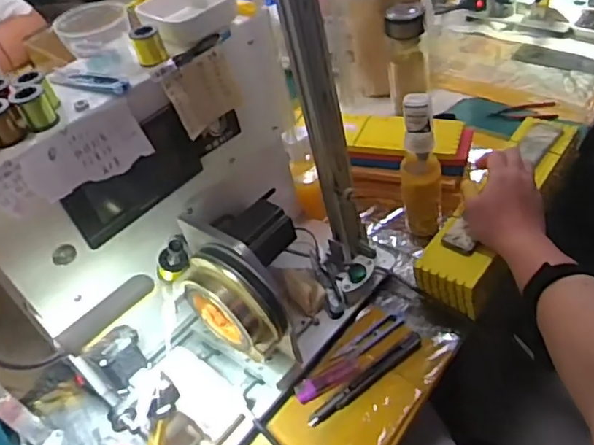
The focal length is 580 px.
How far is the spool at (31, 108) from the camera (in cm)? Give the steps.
Endpoints: (21, 87), (46, 129)
Physical size ≈ 4.2 cm
Size in pixels = √((46 - 21)² + (129 - 87)²) = 49 px
Distance from the camera = focal length · physical size / size in pixels = 580 · 4.2 / 49 = 49.7 cm
